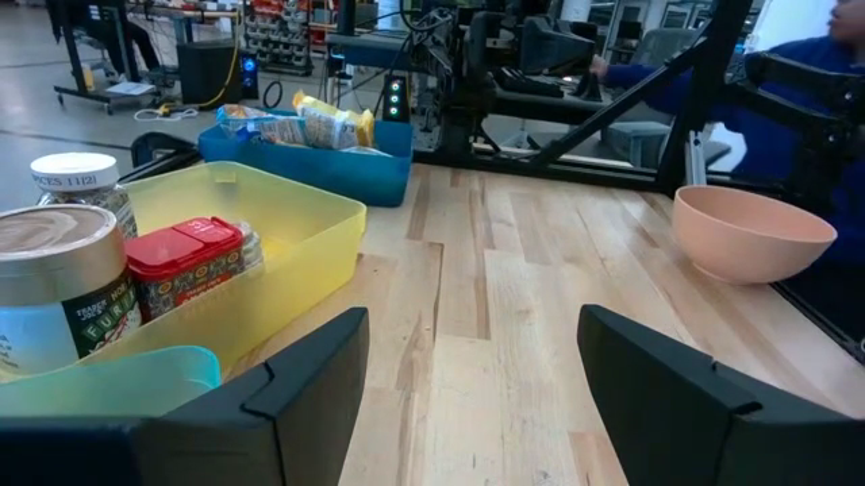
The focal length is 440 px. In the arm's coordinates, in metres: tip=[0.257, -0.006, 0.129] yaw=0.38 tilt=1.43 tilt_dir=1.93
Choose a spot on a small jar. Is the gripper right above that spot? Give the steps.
Small jar: pixel (76, 176)
Spot straight below the gripper: below the picture
Offset right in the picture ≈ -0.236 m
Offset up in the picture ≈ 0.176 m
Picture right, in the arm's axes = (cos(yaw), sin(yaw)) = (cos(0.38), sin(0.38)) = (0.929, 0.371)
Picture up, in the arm's axes = (-sin(yaw), cos(yaw)) = (-0.371, 0.929)
Move = offset right · picture right + offset up · picture up = -0.236 · (0.929, 0.371) + 0.176 · (-0.371, 0.929) = (-0.285, 0.076) m
Target = tip + move = (0.257, -0.006) + (-0.285, 0.076) = (-0.028, 0.070) m
Length of the move = √((-0.285)² + 0.076²) = 0.295 m
Lined up (within 0.02 m)? 0.295 ≥ 0.02, so no
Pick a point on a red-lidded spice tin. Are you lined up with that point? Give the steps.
Red-lidded spice tin: pixel (187, 255)
Spot straight below the gripper: below the picture
Offset right in the picture ≈ -0.147 m
Offset up in the picture ≈ 0.130 m
Picture right, in the arm's axes = (cos(yaw), sin(yaw)) = (cos(0.38), sin(0.38)) = (0.929, 0.371)
Picture up, in the arm's axes = (-sin(yaw), cos(yaw)) = (-0.371, 0.929)
Move = offset right · picture right + offset up · picture up = -0.147 · (0.929, 0.371) + 0.130 · (-0.371, 0.929) = (-0.185, 0.066) m
Target = tip + move = (0.257, -0.006) + (-0.185, 0.066) = (0.072, 0.060) m
Length of the move = √((-0.185)² + 0.066²) = 0.196 m
Lined up (within 0.02 m)? 0.196 ≥ 0.02, so no
